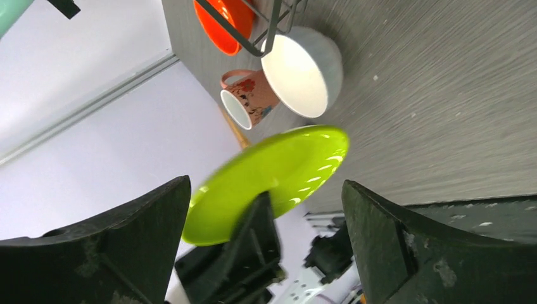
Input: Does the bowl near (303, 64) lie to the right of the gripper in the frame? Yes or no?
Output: Yes
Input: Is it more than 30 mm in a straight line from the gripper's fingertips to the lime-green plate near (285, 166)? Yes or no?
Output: Yes
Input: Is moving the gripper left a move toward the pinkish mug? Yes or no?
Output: Yes
